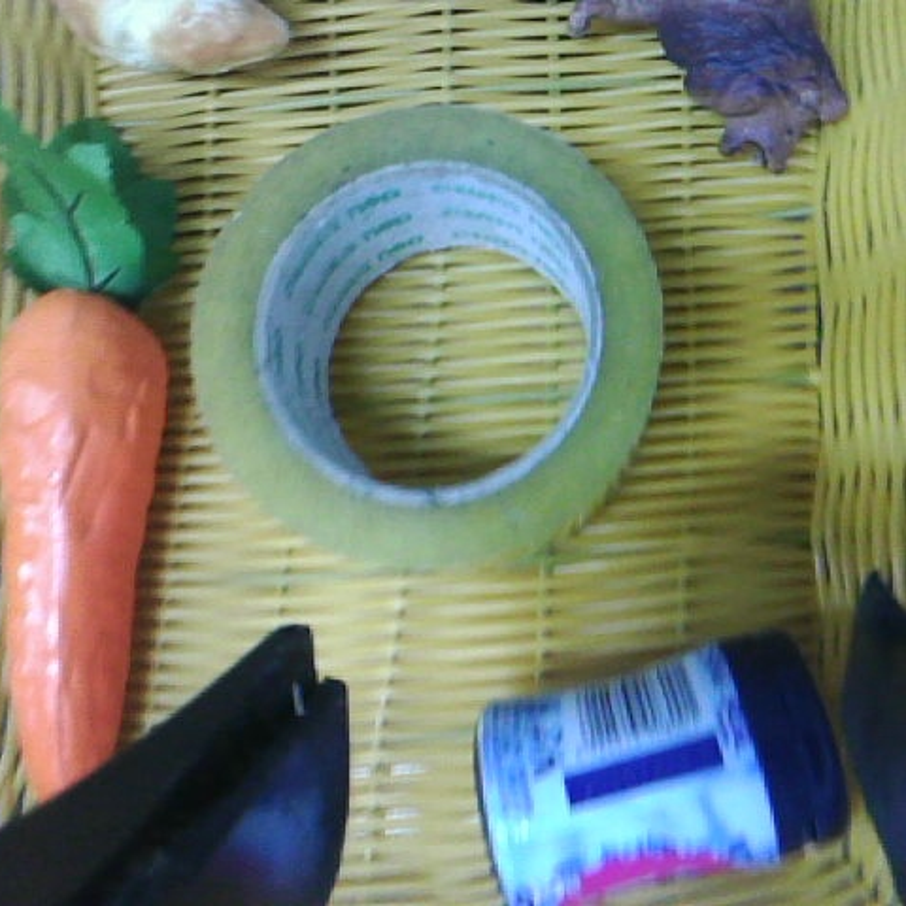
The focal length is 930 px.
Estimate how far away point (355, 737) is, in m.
0.253
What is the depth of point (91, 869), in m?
0.067
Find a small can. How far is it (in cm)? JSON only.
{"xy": [691, 765], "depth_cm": 20.2}
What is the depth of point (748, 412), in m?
0.262
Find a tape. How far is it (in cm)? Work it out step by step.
Location: (393, 187)
Opposite edges: (193, 337), (661, 337)
Size in the image = 661 - 193 = 468 px
Physical size: about 11.0 cm
Distance = focal length * physical size / size in the image = 930 * 11.0 / 468 = 21.9 cm
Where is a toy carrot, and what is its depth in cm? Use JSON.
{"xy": [82, 372], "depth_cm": 23.9}
